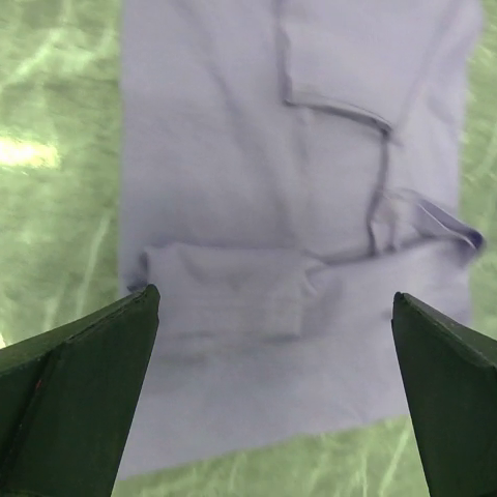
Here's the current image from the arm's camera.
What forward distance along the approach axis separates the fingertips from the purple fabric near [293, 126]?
15.1 centimeters

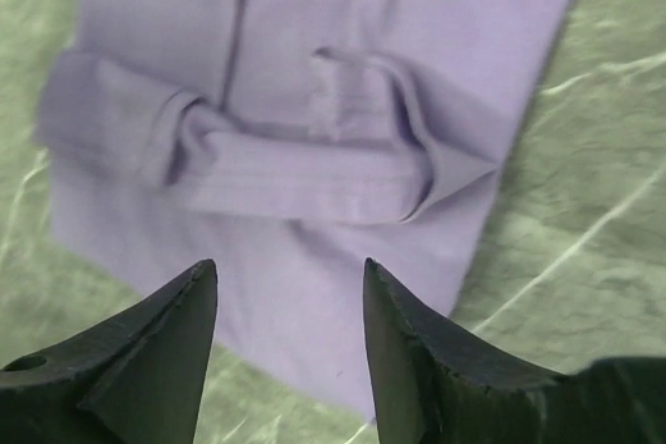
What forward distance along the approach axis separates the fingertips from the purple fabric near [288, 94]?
12.7 centimeters

